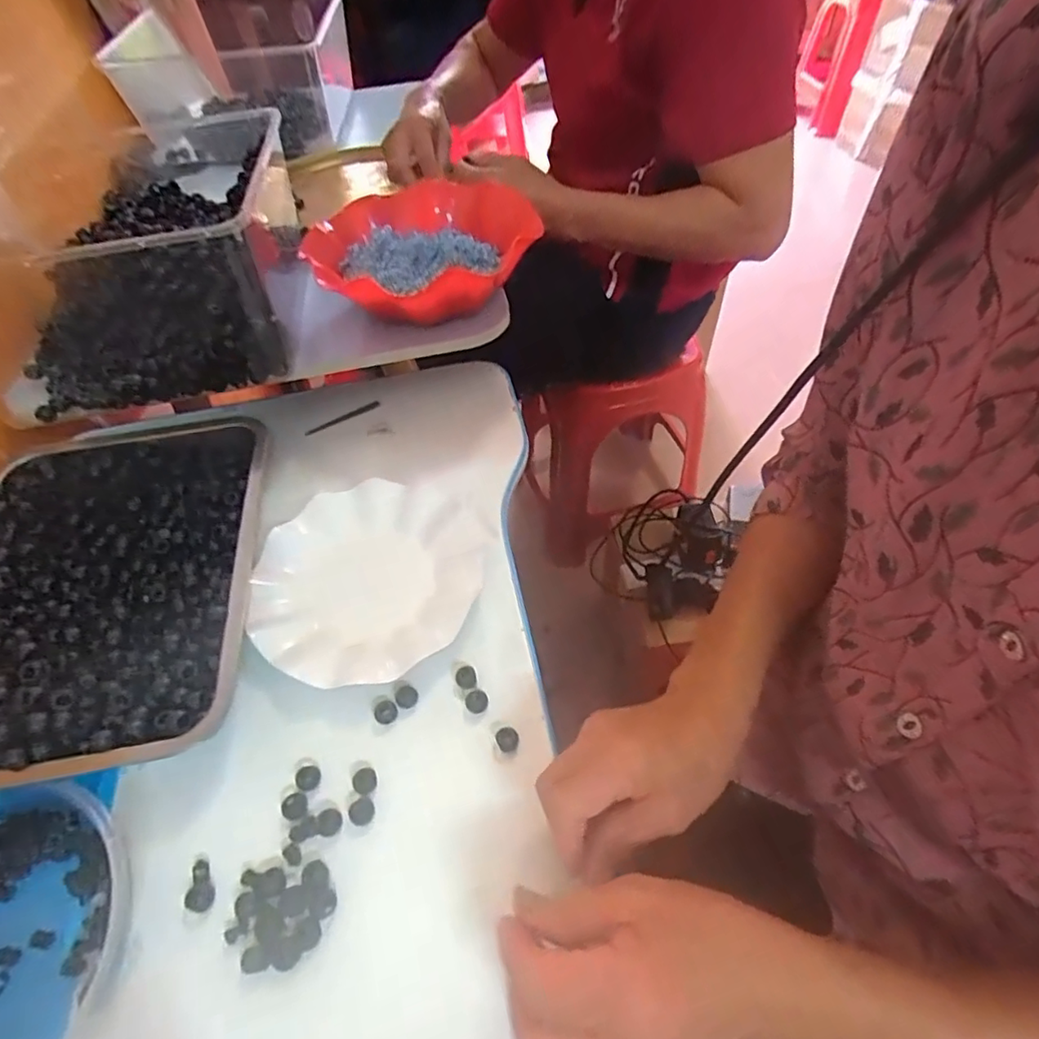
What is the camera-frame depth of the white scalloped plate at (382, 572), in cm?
45.8
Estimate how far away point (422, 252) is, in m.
0.552
